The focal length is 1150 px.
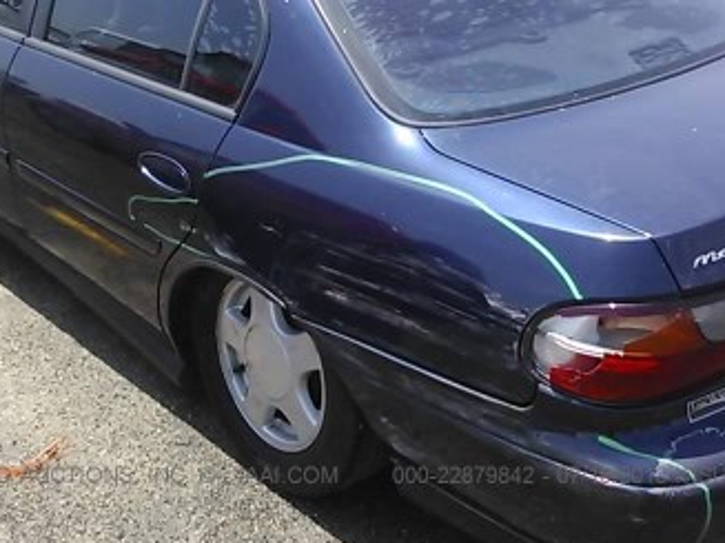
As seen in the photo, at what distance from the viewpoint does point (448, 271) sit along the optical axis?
2.35 metres

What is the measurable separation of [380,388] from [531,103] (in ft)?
2.46

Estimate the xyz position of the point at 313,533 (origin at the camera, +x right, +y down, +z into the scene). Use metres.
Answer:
(-0.13, 0.67, 3.01)

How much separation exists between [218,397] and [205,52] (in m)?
0.97

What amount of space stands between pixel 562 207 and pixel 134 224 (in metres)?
1.40

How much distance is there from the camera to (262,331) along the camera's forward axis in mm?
3004

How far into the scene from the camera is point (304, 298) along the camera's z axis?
8.79 feet

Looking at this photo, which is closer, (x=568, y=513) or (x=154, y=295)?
(x=568, y=513)

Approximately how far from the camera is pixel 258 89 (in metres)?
2.82

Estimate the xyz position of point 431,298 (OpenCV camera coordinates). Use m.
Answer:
(0.14, 0.05, 2.39)

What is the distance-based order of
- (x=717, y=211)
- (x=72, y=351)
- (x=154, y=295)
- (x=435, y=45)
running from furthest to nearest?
1. (x=72, y=351)
2. (x=154, y=295)
3. (x=435, y=45)
4. (x=717, y=211)

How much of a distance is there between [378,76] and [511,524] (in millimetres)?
1046

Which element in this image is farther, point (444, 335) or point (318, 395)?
point (318, 395)

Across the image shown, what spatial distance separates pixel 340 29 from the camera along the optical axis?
273 centimetres

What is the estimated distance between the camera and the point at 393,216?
246 cm

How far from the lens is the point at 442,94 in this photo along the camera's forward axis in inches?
104

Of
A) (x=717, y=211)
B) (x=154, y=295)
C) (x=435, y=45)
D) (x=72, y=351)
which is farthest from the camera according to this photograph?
(x=72, y=351)

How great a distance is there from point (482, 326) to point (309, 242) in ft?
1.69

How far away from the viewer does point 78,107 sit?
335 centimetres

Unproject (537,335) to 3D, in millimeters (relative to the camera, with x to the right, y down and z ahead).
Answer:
(343, 125, 2255)

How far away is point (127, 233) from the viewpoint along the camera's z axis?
3279mm

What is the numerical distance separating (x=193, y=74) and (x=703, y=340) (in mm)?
1519

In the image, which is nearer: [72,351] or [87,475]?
[87,475]
